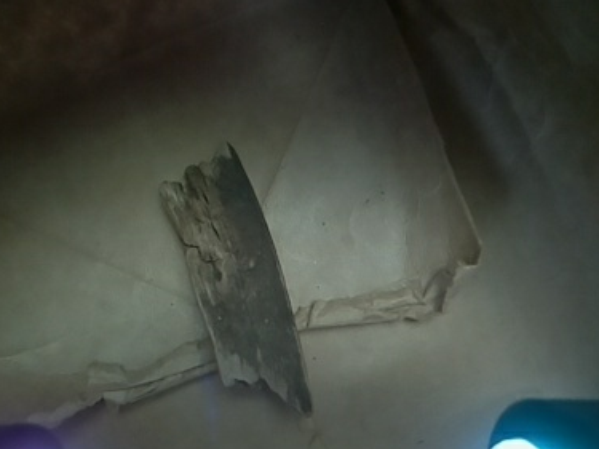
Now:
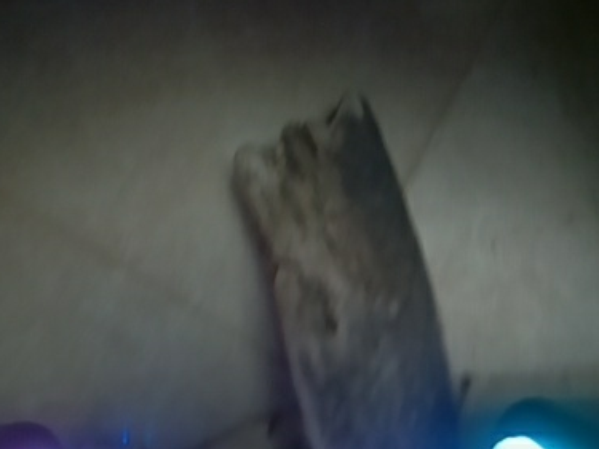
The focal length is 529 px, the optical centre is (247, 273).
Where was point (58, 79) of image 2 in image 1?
[50, 149]
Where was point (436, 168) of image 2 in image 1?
[284, 181]
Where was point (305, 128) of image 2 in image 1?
[198, 167]
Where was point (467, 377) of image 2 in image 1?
[313, 302]
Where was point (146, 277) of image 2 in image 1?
[117, 265]
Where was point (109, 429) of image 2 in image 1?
[104, 359]
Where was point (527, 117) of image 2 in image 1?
[336, 144]
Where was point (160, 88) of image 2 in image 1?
[114, 149]
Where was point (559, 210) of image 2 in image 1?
[359, 197]
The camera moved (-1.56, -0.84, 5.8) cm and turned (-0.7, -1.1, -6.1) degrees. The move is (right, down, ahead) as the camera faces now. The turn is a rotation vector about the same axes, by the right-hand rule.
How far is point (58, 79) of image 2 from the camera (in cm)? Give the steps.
Same point in image 1: (50, 149)
Lens distortion: small
With the camera's turn undone = (50, 149) rotated by (0.7, 1.1, 6.1) degrees = (75, 123)
Disparity in y = 123 − 79 = 44 px
Pixels from centre = 123 − 273 = -150 px
Depth = (focal length × move down − pixels from centre × move ahead) / disparity = (529 × (-0.84) − (-150) × 5.8) / 44 = (-444.36 − (-870)) / 44 = 425.64 / 44 = 9.7 cm
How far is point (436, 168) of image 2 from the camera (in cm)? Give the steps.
Same point in image 1: (284, 181)
Lens distortion: small
With the camera's turn undone = (284, 181) rotated by (0.7, 1.1, 6.1) degrees = (304, 179)
Disparity in x = 304 − 436 = -132 px
Pixels from centre = 304 − 247 = 57 px
Depth = (focal length × move right − pixels from centre × move ahead) / disparity = (529 × (-1.56) − 57 × 5.8) / (-132) = (-825.24 − 330.6) / (-132) = -1155.84 / (-132) = 8.8 cm
